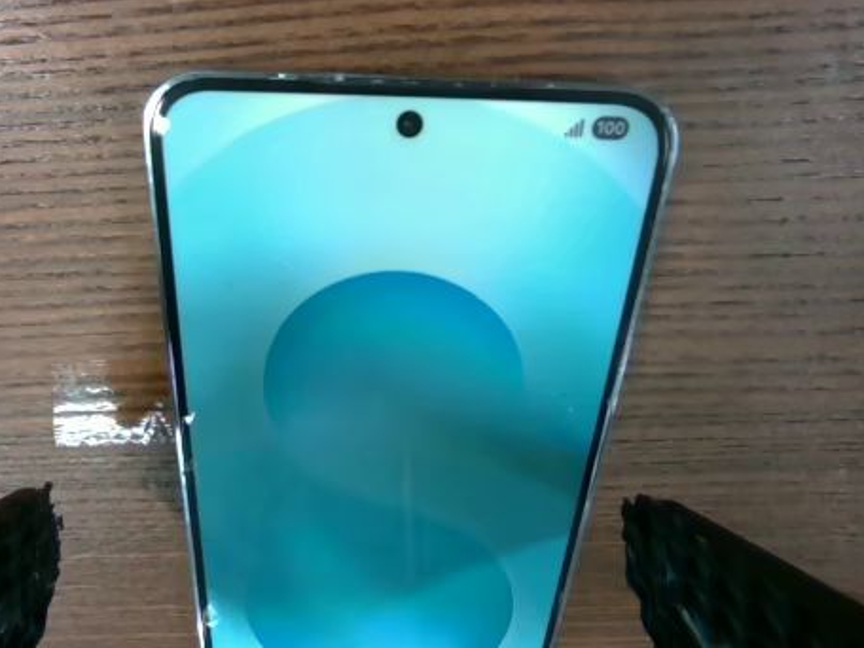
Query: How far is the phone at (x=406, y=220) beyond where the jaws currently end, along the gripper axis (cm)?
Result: 1.4 cm
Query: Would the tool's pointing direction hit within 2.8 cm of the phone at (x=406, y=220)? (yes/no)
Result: no
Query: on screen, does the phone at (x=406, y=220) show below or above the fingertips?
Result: above
